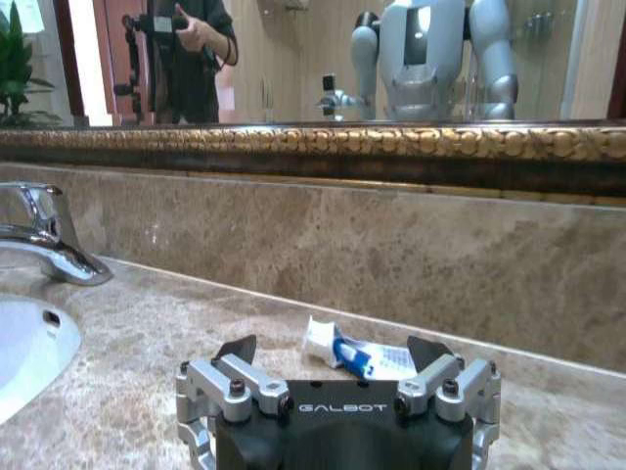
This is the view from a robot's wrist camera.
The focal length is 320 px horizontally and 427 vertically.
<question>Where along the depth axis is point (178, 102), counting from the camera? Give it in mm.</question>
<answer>About 1436 millimetres.</answer>
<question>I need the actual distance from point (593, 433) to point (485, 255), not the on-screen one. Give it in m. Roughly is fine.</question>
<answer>About 0.14 metres.</answer>
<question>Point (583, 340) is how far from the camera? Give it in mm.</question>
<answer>About 313 millimetres.</answer>
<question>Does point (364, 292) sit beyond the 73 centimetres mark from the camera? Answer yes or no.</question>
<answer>No.</answer>
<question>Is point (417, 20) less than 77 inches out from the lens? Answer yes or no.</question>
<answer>Yes.</answer>
